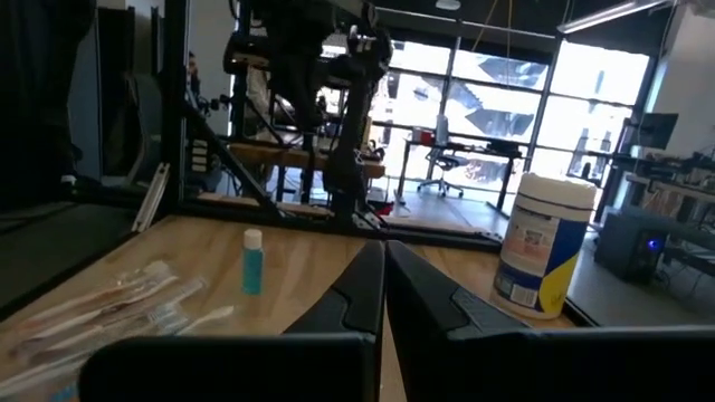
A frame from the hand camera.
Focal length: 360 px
- Estimate the distance from the camera to the point at <634, 161>. Report lengths in metres.
= 3.51
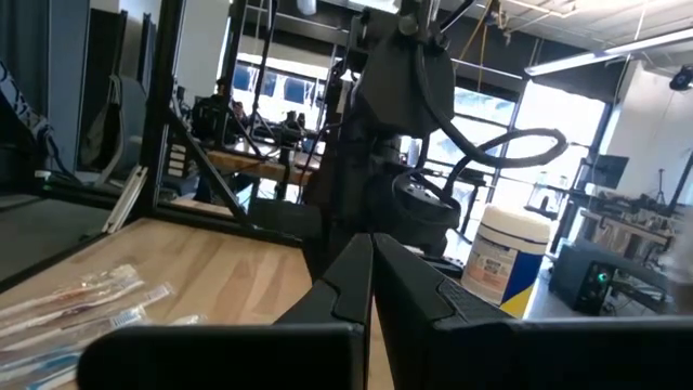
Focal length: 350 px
- Estimate the distance from the camera to the point at <67, 187>. Report lengths in metres.
= 0.73
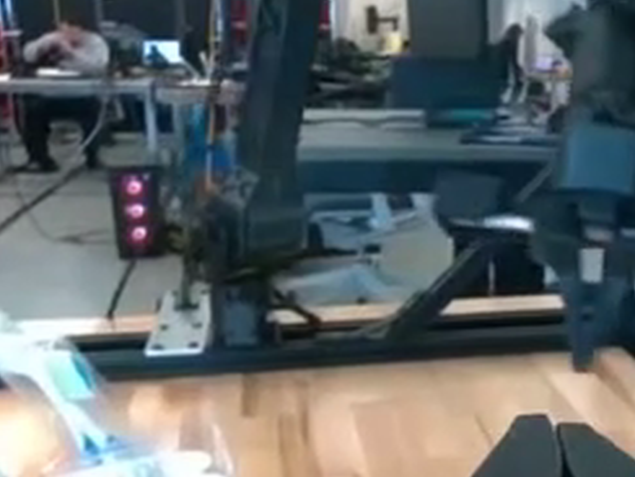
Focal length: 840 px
- Estimate the distance from the camera to the point at <255, 32>. Report lengths in metres.
= 0.66
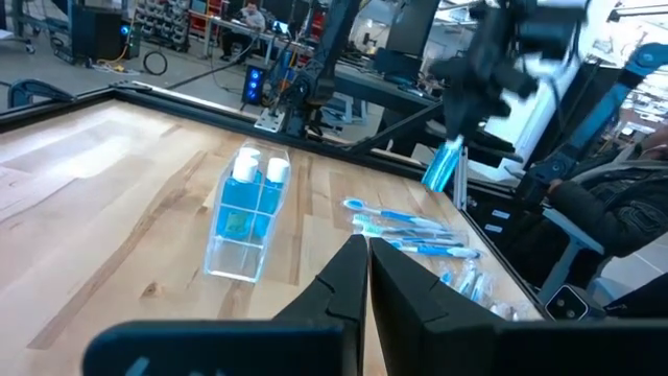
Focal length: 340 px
- Estimate the distance from the camera to the point at <375, 77>. Report lengths in metres.
= 1.16
